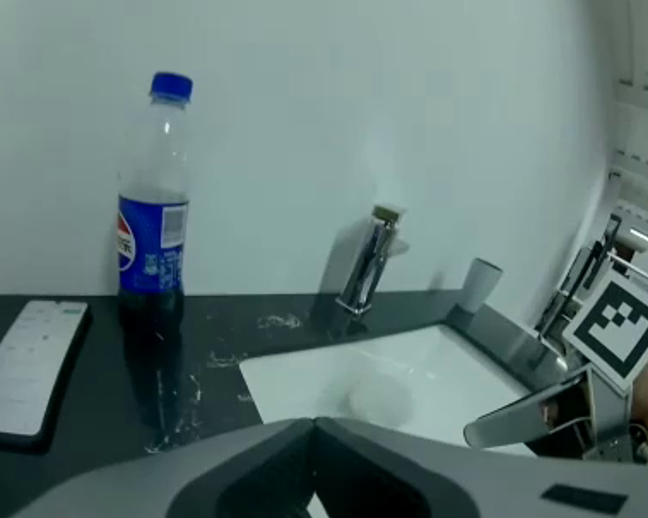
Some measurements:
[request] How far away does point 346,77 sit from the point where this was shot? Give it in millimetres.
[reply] 320
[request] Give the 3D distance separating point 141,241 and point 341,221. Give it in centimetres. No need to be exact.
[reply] 29
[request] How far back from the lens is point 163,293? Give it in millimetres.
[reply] 236
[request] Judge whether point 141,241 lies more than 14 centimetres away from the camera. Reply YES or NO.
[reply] YES
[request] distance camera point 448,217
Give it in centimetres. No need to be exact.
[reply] 57
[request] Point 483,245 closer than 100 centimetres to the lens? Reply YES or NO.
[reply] YES
